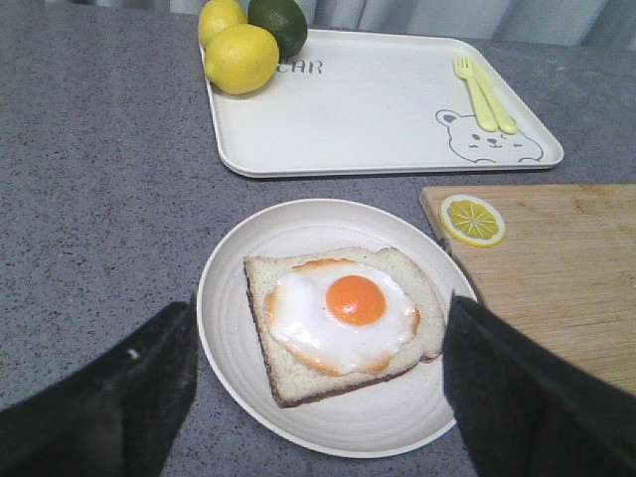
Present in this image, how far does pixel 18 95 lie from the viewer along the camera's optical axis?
1.487ft

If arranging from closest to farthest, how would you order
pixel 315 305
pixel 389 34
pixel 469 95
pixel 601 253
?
pixel 315 305 < pixel 601 253 < pixel 469 95 < pixel 389 34

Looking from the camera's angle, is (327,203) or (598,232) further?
(598,232)

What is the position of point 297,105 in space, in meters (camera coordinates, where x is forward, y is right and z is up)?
(0.524, -0.023, 0.119)

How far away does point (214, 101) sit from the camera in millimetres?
494

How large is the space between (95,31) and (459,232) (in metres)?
0.451

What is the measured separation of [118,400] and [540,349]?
0.070 meters

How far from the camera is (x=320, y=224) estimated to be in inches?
15.75

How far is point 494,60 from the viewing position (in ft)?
2.287

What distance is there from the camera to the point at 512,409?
83 mm

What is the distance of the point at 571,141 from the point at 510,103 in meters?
0.085

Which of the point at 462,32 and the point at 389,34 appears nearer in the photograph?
the point at 389,34

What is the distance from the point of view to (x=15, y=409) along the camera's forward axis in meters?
0.069

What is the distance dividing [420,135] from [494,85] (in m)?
0.171

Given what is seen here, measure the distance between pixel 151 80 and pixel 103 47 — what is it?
3.06 inches

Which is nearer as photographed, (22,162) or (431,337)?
(431,337)

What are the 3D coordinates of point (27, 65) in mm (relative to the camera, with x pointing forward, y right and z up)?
(487, -289, 150)

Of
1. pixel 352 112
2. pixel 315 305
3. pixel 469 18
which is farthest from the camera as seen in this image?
pixel 469 18

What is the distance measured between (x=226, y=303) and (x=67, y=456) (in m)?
0.277

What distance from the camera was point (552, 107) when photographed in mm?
634

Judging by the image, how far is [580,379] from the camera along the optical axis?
77 mm

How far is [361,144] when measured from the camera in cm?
50.0

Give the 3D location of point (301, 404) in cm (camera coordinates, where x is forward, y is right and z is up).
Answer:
(30.2, -1.1, -11.6)
